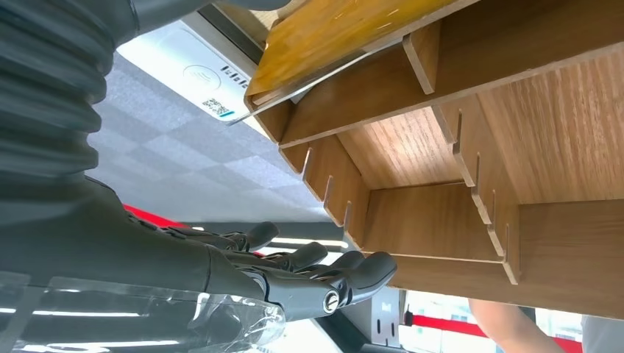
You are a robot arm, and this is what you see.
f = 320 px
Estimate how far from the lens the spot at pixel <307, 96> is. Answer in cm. 19.4 centimetres.
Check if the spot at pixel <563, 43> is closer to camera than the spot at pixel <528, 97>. Yes.
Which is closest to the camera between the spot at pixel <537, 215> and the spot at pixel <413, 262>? The spot at pixel <537, 215>.
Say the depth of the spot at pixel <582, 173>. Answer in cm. 16.4 centimetres.
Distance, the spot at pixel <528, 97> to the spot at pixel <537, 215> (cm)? 7.8 centimetres.
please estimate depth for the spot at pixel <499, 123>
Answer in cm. 16.6 centimetres.
